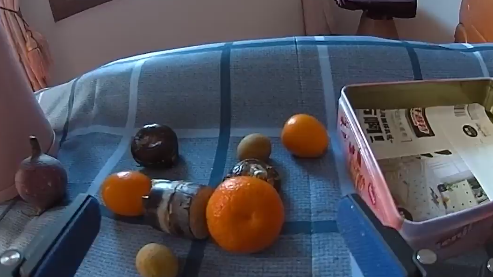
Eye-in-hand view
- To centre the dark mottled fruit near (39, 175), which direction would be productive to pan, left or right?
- Left
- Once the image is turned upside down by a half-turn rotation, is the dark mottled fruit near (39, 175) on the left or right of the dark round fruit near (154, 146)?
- Right
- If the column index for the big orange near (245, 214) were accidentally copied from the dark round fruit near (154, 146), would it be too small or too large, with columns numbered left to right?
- Too small
